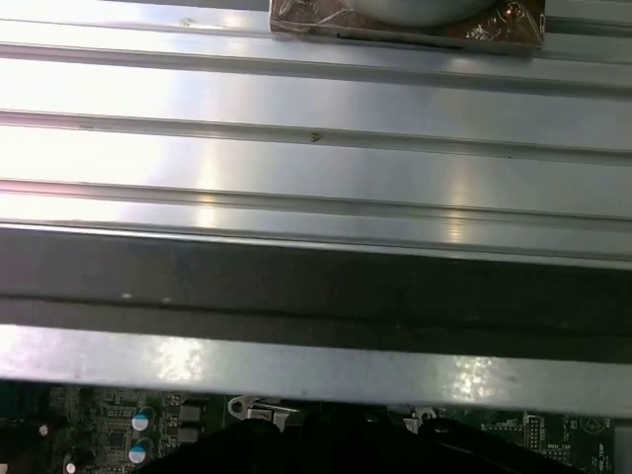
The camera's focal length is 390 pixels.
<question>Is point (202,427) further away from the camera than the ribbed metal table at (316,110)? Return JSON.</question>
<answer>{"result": false}</answer>
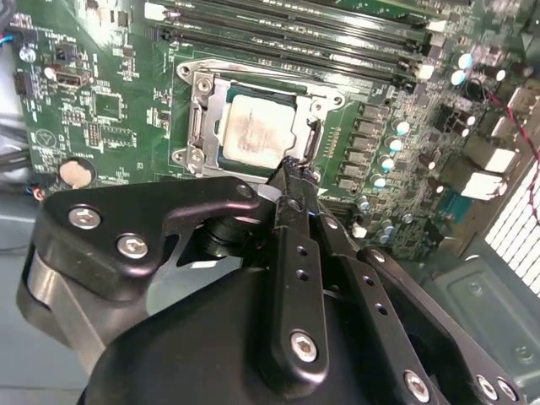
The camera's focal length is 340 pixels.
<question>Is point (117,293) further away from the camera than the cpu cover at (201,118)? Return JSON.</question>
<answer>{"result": false}</answer>
